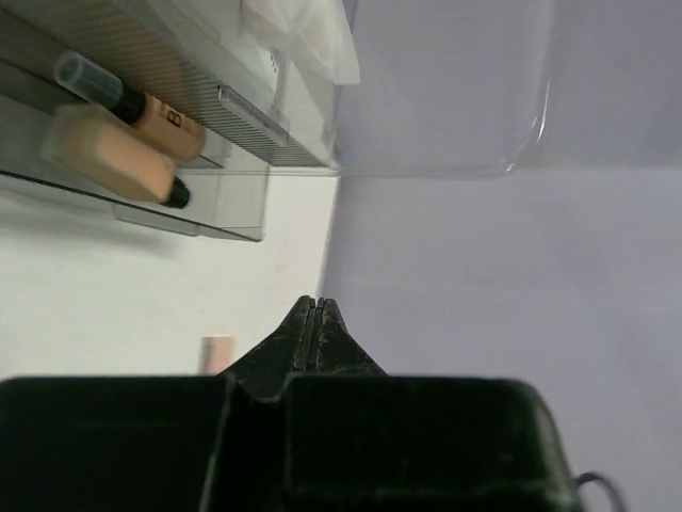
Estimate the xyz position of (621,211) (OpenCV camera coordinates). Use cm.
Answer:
(49.4, -8.3, 70.8)

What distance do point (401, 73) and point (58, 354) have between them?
0.543 meters

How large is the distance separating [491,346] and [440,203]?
0.287m

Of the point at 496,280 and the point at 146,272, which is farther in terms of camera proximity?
the point at 496,280

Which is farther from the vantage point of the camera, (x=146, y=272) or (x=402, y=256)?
(x=402, y=256)

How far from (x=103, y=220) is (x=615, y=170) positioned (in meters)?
0.799

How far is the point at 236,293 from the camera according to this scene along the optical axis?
516 mm

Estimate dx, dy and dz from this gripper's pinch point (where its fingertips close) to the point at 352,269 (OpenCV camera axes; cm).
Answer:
(4.4, 0.2, 69.0)

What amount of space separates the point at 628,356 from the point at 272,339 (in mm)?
731

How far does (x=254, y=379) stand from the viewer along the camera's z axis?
0.077m

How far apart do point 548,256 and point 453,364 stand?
25.1 centimetres

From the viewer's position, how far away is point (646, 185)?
27.81 inches

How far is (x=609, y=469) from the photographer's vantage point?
60.8 cm

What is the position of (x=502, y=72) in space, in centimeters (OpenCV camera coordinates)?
(23.2, -25.7, 56.7)

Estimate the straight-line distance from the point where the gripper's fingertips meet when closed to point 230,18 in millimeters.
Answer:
159

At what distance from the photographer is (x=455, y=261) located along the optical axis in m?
0.778

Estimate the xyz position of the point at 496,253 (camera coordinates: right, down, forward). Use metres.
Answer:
(0.297, -0.012, 0.759)

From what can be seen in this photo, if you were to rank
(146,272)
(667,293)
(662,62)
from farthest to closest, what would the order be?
(667,293), (662,62), (146,272)

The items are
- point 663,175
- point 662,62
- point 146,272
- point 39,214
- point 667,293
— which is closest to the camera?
point 39,214

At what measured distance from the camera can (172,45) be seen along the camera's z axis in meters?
0.181

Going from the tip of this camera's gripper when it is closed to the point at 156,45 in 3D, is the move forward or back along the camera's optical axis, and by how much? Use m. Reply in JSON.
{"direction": "forward", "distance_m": 0.033}

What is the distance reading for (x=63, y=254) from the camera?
0.991 feet

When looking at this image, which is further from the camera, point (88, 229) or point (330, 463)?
point (88, 229)

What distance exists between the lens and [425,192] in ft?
2.751

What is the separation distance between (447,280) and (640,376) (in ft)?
1.073

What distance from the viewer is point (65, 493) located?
0.095 feet

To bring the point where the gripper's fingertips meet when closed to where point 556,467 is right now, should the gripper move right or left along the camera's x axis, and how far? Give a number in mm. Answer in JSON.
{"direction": "right", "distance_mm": 22}
